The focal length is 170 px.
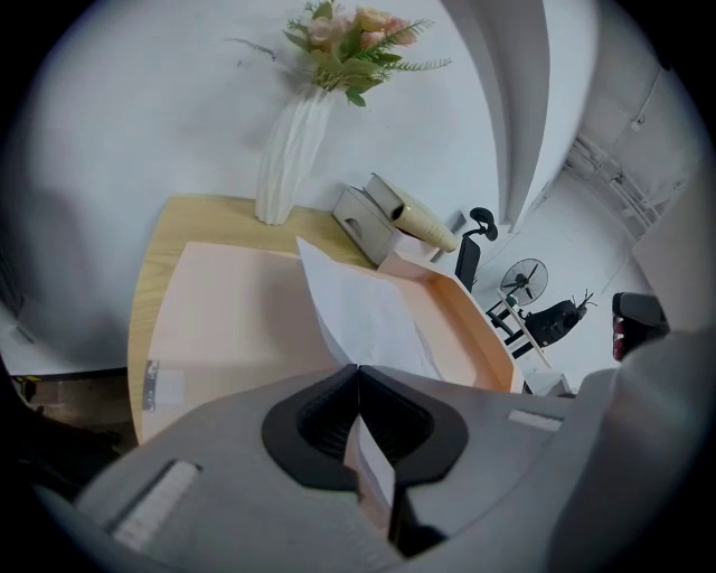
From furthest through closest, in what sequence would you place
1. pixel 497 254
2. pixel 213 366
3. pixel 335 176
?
pixel 497 254 > pixel 335 176 > pixel 213 366

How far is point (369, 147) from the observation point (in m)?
0.32

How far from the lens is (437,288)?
0.39 metres

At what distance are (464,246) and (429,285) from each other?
1.833ft

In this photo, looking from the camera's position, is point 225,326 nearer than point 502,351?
Yes

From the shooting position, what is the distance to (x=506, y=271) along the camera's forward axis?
2186 mm

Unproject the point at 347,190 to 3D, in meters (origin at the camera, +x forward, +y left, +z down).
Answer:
(0.365, 0.028, -0.219)

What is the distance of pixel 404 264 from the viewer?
310mm

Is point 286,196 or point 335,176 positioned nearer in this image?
point 286,196

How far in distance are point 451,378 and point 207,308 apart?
0.34 m

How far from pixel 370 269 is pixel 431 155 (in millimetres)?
428

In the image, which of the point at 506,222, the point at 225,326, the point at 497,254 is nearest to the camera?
the point at 225,326

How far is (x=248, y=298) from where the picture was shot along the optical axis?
15.6 cm

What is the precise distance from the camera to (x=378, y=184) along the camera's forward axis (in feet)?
1.04

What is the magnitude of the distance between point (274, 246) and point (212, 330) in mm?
145

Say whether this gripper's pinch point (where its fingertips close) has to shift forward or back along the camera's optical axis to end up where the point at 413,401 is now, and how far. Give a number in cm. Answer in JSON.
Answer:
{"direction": "back", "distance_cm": 4.5}

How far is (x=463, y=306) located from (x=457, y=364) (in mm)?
141

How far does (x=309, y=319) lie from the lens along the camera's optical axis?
17.9 cm

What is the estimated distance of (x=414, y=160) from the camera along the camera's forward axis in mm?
409

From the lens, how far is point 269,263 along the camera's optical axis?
19.8cm

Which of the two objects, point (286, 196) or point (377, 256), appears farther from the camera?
point (377, 256)

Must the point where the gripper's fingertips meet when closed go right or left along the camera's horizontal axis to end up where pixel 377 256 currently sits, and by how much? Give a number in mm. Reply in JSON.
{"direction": "right", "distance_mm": 28}

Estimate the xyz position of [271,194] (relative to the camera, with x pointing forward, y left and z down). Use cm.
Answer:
(21.3, 12.8, -13.1)

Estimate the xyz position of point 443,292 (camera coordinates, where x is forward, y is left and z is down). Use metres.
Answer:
(0.385, -0.206, 0.021)

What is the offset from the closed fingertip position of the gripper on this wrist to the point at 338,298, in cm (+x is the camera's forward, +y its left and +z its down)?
(8.1, 3.2, -3.7)

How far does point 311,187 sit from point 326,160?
65 millimetres

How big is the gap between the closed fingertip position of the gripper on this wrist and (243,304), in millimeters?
133
